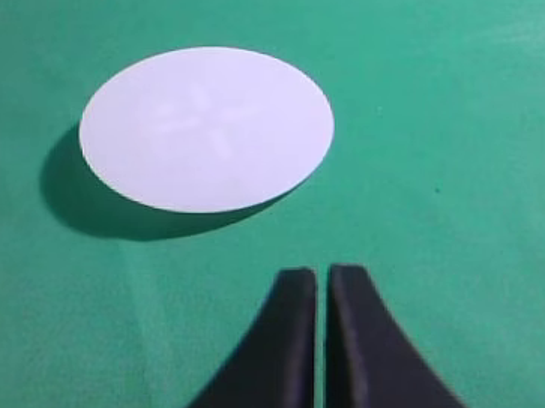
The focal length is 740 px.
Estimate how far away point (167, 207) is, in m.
0.31
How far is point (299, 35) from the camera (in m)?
0.41
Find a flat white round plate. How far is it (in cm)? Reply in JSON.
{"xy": [206, 129], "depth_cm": 34.6}
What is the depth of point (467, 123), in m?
0.34
